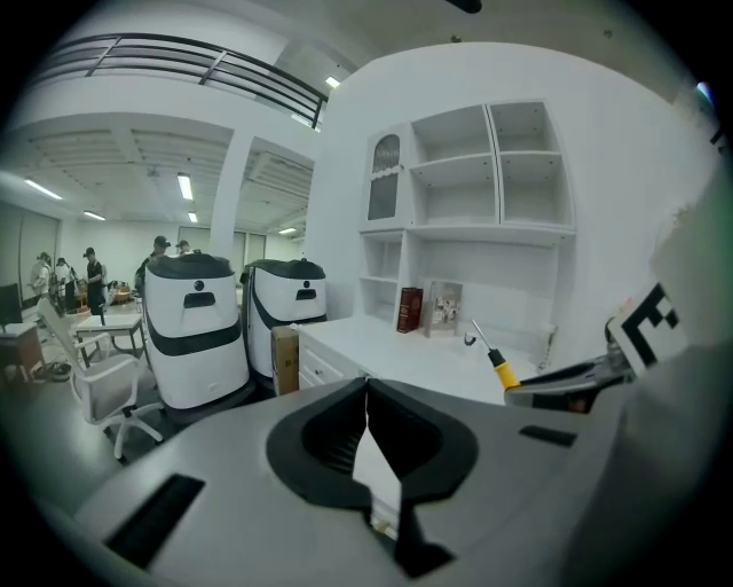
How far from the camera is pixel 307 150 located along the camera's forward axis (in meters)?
1.746

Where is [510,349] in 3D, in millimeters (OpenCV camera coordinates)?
(695, 275, 665)

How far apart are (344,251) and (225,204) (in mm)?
1282

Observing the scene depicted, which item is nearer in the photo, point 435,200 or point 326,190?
point 435,200

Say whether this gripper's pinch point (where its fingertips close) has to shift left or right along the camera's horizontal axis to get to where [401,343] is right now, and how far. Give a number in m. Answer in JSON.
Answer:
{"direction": "right", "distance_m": 0.149}

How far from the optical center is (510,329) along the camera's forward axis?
0.695 metres

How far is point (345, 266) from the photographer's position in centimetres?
150.6

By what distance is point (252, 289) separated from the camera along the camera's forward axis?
1.171m

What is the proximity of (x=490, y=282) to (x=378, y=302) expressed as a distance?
698 mm

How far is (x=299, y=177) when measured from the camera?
258.8cm

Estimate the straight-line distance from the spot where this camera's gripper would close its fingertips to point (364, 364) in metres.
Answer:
0.449

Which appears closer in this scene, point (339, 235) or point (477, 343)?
point (477, 343)

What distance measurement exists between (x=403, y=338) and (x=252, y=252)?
16.196 ft

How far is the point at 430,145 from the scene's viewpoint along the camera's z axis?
2.865 feet

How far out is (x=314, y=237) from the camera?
1855 millimetres

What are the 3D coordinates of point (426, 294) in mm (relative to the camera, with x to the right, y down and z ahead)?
(365, 13, 994)

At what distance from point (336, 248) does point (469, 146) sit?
1297mm

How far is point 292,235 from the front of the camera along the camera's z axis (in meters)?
4.509

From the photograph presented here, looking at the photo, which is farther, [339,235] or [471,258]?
[339,235]

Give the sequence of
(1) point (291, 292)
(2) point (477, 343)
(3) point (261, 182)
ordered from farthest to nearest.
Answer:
(3) point (261, 182), (1) point (291, 292), (2) point (477, 343)

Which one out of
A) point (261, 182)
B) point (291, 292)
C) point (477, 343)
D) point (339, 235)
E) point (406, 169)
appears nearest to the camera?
point (477, 343)

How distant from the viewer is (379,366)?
1.698ft

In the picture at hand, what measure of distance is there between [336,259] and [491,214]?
49.63 inches

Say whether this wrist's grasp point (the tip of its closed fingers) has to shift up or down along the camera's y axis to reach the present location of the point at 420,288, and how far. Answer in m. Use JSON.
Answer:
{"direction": "up", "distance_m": 0.073}

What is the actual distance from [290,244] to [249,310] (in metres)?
3.792

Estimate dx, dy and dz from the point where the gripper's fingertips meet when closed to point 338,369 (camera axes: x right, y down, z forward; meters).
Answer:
(-0.106, 0.233, 0.490)

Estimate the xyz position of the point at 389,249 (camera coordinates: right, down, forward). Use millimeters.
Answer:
(168, -288, 1143)
